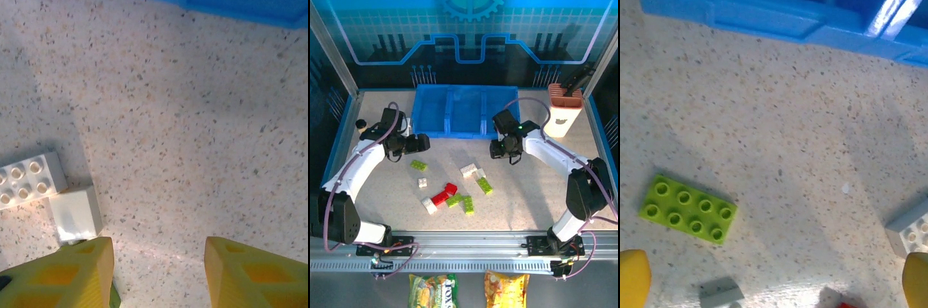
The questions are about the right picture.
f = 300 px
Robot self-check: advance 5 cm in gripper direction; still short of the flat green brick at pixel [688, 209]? yes
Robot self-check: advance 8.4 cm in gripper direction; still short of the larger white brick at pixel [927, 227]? yes
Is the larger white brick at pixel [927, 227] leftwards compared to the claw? no
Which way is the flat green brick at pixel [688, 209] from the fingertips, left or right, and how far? left: 2.4 in
